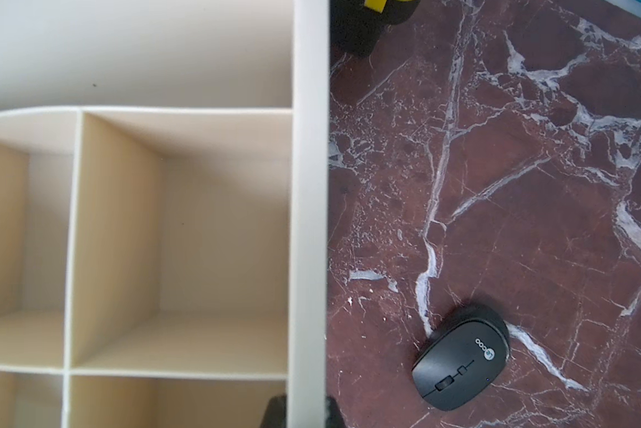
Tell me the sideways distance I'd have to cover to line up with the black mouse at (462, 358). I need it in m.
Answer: Around 0.144 meters to the right.
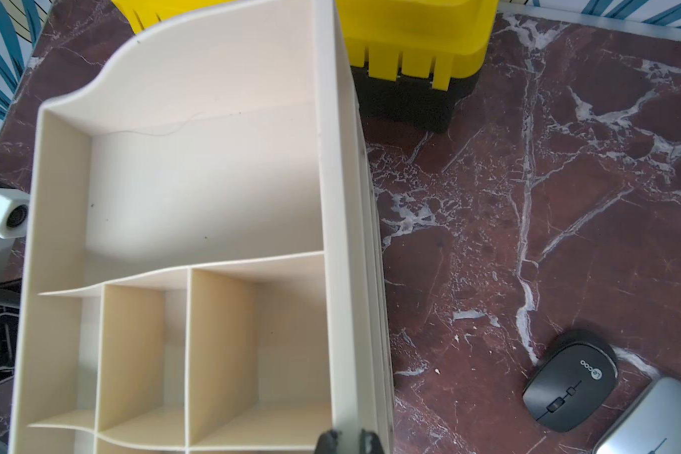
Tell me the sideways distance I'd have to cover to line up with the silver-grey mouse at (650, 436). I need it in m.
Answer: Around 0.280 meters to the right.
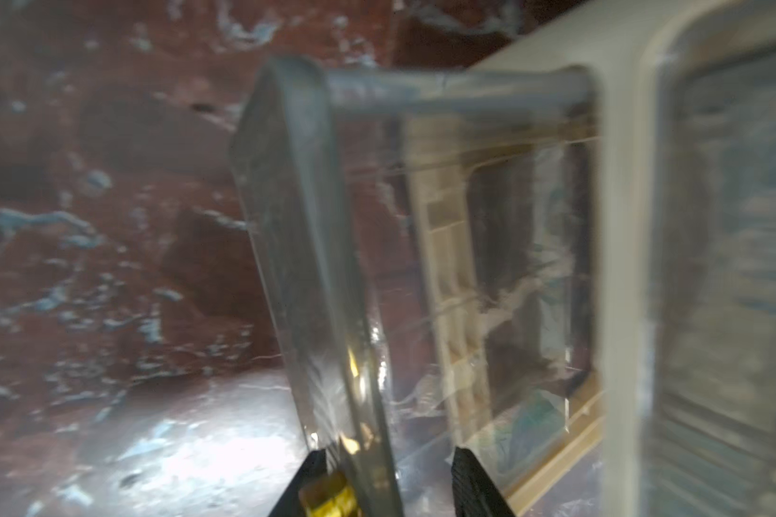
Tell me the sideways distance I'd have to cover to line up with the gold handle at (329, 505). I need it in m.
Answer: Around 0.014 meters to the left.
